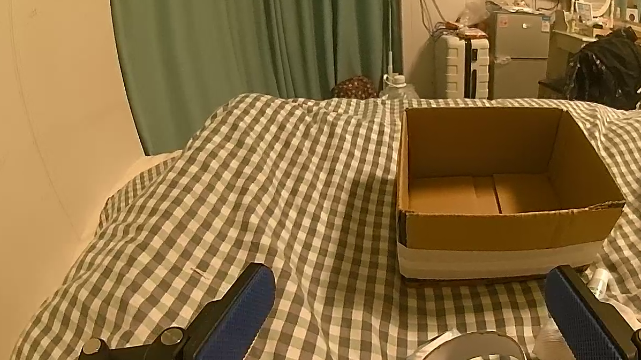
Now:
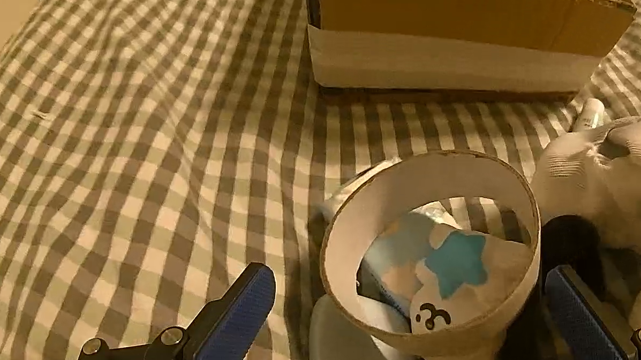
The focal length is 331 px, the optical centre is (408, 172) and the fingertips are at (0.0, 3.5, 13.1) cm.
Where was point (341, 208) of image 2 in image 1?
out of view
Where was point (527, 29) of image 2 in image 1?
[543, 239]
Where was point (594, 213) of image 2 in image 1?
out of view
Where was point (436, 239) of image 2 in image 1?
out of view
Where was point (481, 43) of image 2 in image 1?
[512, 251]
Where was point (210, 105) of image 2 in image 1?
[326, 284]
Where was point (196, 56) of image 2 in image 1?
[309, 242]
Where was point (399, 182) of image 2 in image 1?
[455, 348]
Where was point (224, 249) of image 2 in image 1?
out of view
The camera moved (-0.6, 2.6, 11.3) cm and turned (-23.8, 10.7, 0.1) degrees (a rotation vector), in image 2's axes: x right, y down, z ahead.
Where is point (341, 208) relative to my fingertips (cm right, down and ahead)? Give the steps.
Same point in image 1: out of view, so can't triangulate
Depth by eye ≈ 13.2 cm
Right of the camera = (x − centre x) × depth ÷ focal length = (341 − 408) × 13.2 ÷ 331 = -2.7 cm
Down from the camera = (y − centre y) × depth ÷ focal length = (208 − 172) × 13.2 ÷ 331 = 1.4 cm
Offset = (right, down, depth) − fingertips = (-2.7, 1.4, 13.2) − (0.0, 3.5, 13.1) = (-2.7, -2.1, 0.1) cm
Would the fingertips close on that exact spot? no
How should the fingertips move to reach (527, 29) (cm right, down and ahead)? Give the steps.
Same point in image 1: (543, 239)
Lens distortion: too large to triangulate
Depth by eye ≈ 17.6 cm
Right of the camera ≈ 7.1 cm
Down from the camera ≈ -8.6 cm
Offset = (right, down, depth) − fingertips = (7.1, -8.6, 17.6) − (0.0, 3.5, 13.1) = (7.1, -12.1, 4.5) cm
Would the fingertips close on that exact spot? no
